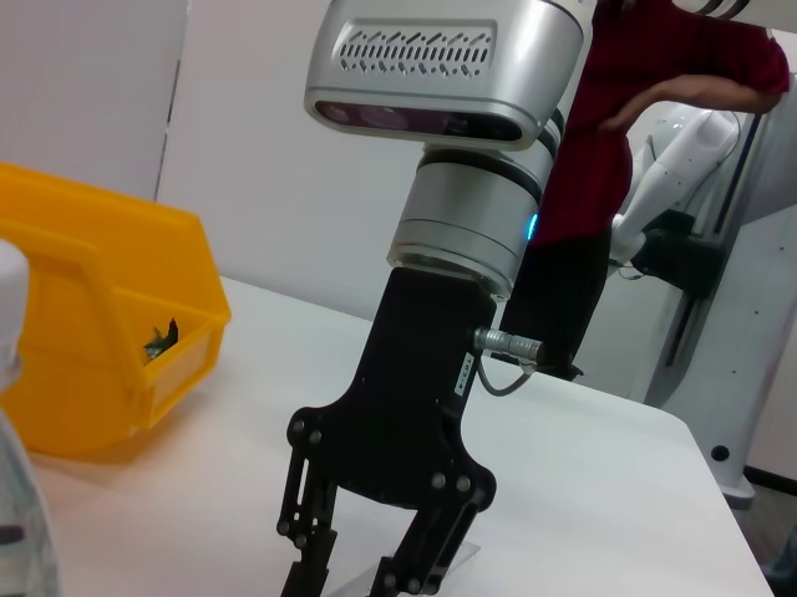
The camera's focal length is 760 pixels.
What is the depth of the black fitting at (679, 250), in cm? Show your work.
True size ≈ 22.0 cm
Edge pixels: (643, 233), (722, 271)
Size in pixels = √((722 - 643)² + (271 - 233)²) = 88 px
Distance = focal length × true size / size in pixels = 760 × 22.0 / 88 = 190.0 cm
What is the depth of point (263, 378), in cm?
57.6
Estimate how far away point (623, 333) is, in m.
2.490
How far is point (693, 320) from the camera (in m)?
1.935
